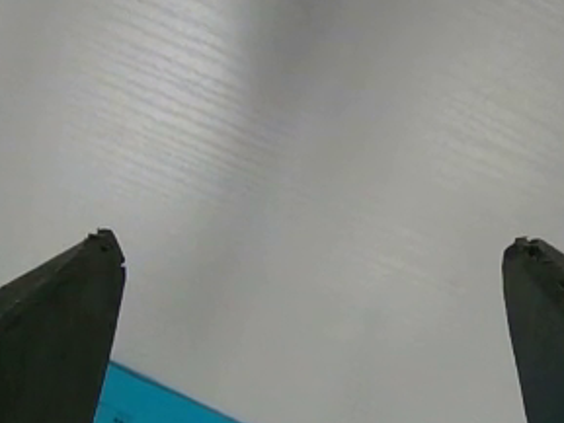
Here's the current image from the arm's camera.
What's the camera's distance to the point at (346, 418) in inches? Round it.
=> 13 inches from the camera.
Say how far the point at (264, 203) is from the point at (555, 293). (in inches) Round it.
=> It's about 7 inches.
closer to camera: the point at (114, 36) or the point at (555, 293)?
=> That's the point at (555, 293).
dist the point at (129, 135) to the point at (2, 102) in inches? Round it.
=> I'd say 2 inches.
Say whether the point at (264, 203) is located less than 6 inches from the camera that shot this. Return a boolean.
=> false
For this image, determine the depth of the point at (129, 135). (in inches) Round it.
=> It's 11 inches away.
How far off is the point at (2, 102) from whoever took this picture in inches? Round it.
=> Depth: 11 inches.
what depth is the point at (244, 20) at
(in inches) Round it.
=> Somewhere near 11 inches.
